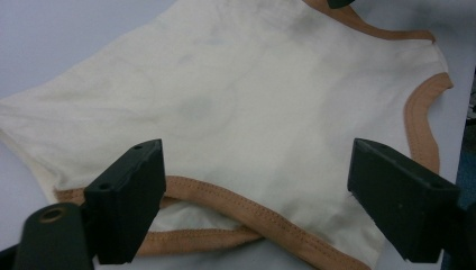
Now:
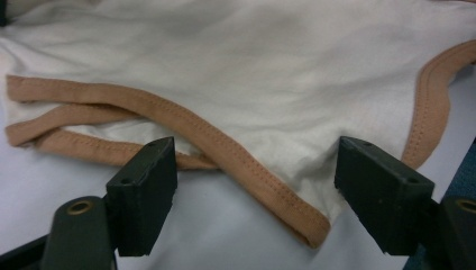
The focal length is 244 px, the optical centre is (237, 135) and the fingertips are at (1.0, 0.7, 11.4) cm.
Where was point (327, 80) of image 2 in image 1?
[330, 133]
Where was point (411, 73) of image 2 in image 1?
[397, 112]
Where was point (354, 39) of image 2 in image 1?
[341, 87]
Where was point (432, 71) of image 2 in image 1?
[413, 108]
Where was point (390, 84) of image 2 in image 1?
[383, 125]
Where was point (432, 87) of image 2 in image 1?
[418, 122]
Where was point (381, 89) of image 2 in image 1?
[377, 131]
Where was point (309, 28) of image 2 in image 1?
[301, 86]
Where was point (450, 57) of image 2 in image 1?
[423, 93]
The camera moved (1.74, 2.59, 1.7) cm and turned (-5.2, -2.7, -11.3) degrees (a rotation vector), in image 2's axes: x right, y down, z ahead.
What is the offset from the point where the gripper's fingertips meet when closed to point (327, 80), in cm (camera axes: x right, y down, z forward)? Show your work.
Same point in image 1: (330, 133)
Lens distortion: small
Without the rotation = (330, 133) rotated by (5.2, 2.7, 11.3) degrees = (344, 131)
Disparity in y = 131 - 80 = 51 px
Pixels from centre = 131 - 135 = -4 px
Depth = (focal length * move down - pixels from centre * move ahead) / disparity = (244 * 2.59 - (-4) * 1.7) / 51 = (631.96 - (-6.8)) / 51 = 638.76 / 51 = 12.5 cm
Right of the camera = (x - centre x) * depth / focal length = (327 - 237) * 12.5 / 244 = 4.6 cm
Down from the camera = (y - centre y) * depth / focal length = (80 - 135) * 12.5 / 244 = -2.8 cm
Offset = (right, down, depth) - fingertips = (4.6, -2.8, 12.5) - (1.0, 0.7, 11.4) = (3.6, -3.5, 1.1) cm
Between the fingers? no
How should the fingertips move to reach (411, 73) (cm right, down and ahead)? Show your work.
Same point in image 1: (397, 112)
Lens distortion: small
Without the rotation = (397, 112) rotated by (5.2, 2.7, 11.3) degrees = (419, 123)
Disparity in y = 123 - 73 = 50 px
Pixels from centre = 123 - 135 = -12 px
Depth = (focal length * move down - pixels from centre * move ahead) / disparity = (244 * 2.59 - (-12) * 1.7) / 50 = (631.96 - (-20.4)) / 50 = 652.36 / 50 = 13.0 cm
Right of the camera = (x - centre x) * depth / focal length = (411 - 237) * 13.0 / 244 = 9.3 cm
Down from the camera = (y - centre y) * depth / focal length = (73 - 135) * 13.0 / 244 = -3.3 cm
Offset = (right, down, depth) - fingertips = (9.3, -3.3, 13.0) - (1.0, 0.7, 11.4) = (8.3, -4.0, 1.6) cm
Between the fingers? no
